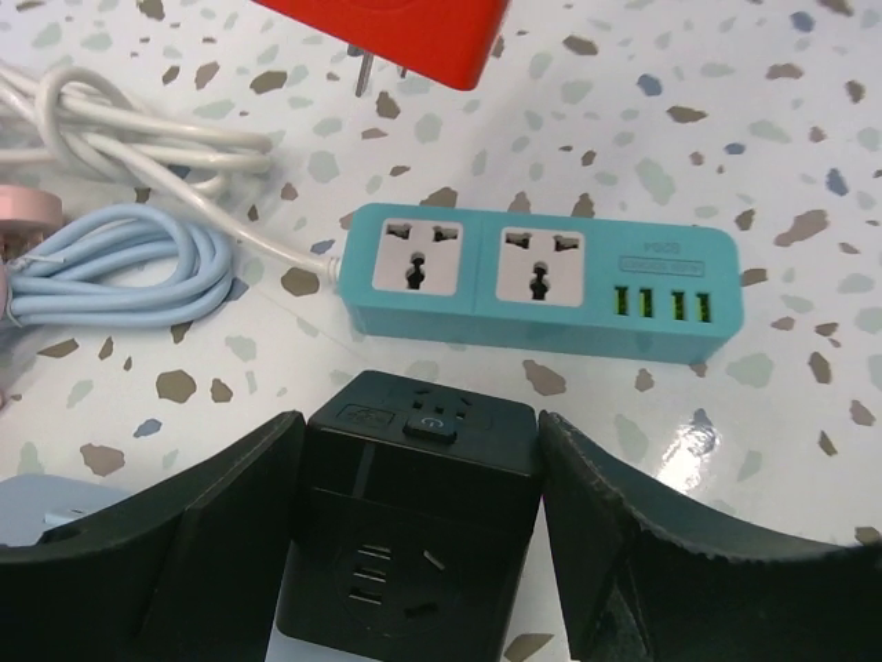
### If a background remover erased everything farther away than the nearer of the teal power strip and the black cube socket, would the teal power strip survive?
no

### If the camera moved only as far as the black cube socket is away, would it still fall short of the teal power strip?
yes

